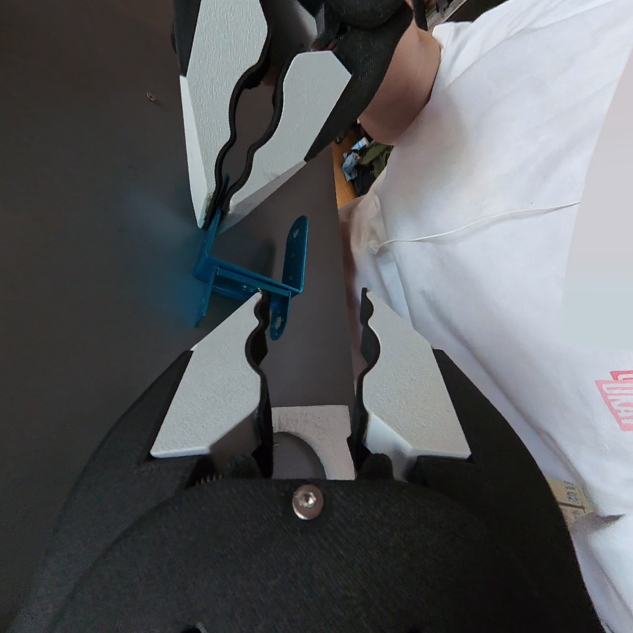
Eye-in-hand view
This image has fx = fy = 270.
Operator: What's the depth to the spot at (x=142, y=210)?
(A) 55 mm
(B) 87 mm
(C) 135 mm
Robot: (C)
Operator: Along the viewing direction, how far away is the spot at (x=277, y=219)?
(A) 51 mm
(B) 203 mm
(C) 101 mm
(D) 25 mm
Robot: (B)
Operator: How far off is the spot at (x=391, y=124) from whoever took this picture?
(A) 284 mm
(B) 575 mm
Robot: (A)
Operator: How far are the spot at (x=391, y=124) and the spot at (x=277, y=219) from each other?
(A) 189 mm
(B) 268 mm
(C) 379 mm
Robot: (A)
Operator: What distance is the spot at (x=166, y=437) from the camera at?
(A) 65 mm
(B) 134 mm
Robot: (A)
